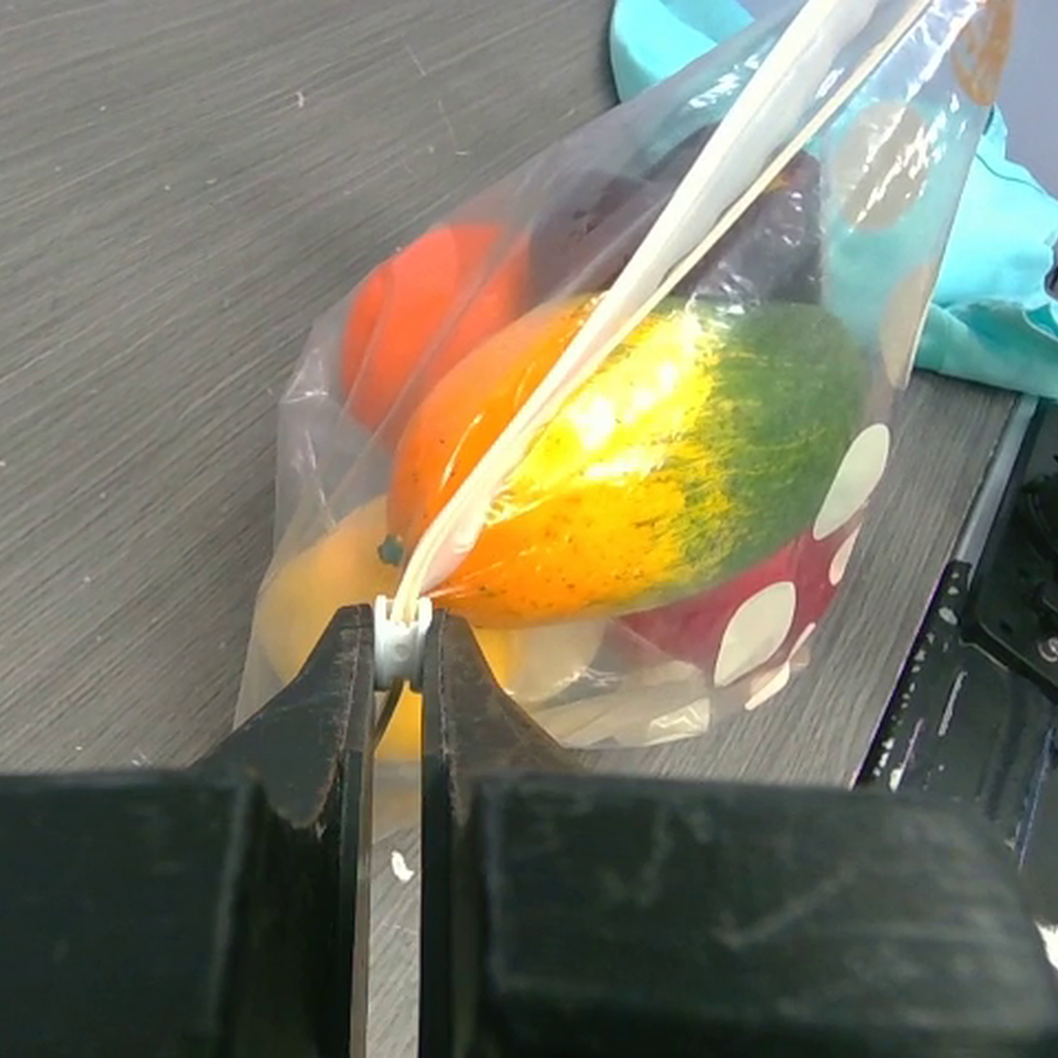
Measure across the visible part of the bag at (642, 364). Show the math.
Actual span ≈ 14.2 cm
Edge pixels: (363, 282), (889, 438)
Span in the image = sqrt((889 - 363)^2 + (438 - 282)^2) = 549 px
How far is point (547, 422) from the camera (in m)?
0.15
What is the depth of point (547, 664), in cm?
18.2
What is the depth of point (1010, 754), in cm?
35.3
